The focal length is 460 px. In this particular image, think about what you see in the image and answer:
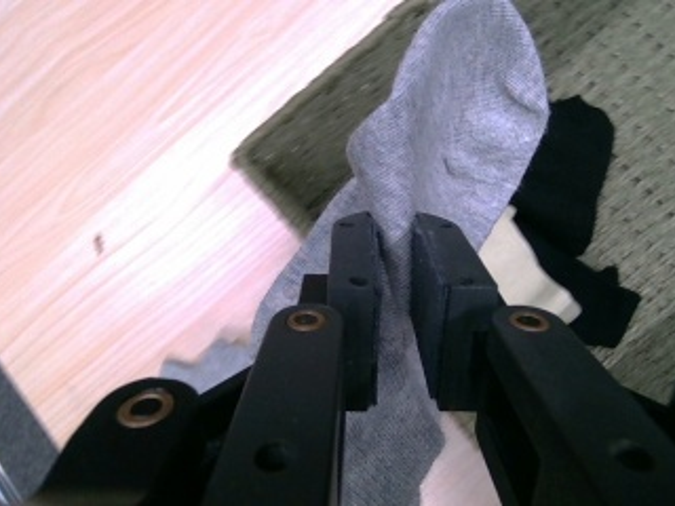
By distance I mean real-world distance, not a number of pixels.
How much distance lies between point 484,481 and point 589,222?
179 millimetres

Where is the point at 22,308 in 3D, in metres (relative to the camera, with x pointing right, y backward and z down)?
(-0.232, -0.347, 0.041)

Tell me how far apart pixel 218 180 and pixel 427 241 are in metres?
0.27

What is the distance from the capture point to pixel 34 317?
0.34 m

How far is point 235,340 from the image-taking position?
0.32 metres

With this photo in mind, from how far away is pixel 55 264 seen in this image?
1.139 feet

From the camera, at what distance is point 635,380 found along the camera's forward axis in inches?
10.97

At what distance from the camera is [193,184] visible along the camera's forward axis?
1.111 ft

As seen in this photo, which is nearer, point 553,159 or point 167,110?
point 553,159

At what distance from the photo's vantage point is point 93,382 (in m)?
0.33

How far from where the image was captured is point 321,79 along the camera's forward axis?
8.19 inches

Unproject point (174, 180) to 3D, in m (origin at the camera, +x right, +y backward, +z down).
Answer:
(-0.119, -0.341, -0.053)

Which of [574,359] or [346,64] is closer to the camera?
[574,359]

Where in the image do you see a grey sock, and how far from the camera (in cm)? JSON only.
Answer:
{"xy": [463, 138], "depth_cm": 14.8}

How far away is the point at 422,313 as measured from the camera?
0.09 m

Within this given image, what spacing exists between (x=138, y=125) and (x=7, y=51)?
128 mm

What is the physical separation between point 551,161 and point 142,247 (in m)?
0.28

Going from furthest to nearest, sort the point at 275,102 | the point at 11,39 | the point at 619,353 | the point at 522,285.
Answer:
the point at 11,39
the point at 275,102
the point at 619,353
the point at 522,285
